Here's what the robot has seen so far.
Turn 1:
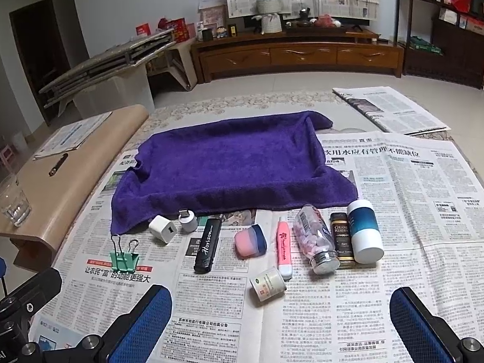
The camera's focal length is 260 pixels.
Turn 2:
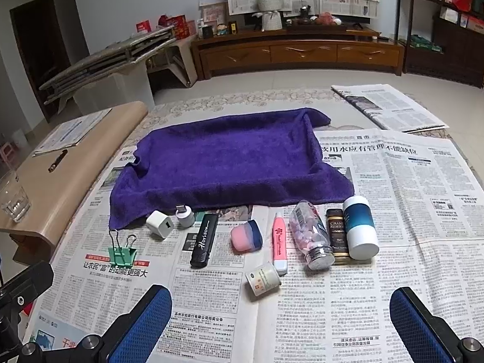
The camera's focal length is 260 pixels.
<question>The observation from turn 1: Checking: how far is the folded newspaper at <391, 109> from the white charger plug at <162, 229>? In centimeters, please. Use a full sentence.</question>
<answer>From the folded newspaper at <391, 109> to the white charger plug at <162, 229> it is 57 cm.</answer>
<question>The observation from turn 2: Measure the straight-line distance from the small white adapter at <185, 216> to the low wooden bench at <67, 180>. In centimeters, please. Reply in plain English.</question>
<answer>Straight-line distance, the small white adapter at <185, 216> to the low wooden bench at <67, 180>: 33 cm.</answer>
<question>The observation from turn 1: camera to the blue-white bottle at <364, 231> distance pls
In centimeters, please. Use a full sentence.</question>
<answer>The distance between the camera and the blue-white bottle at <364, 231> comes out to 28 cm.</answer>
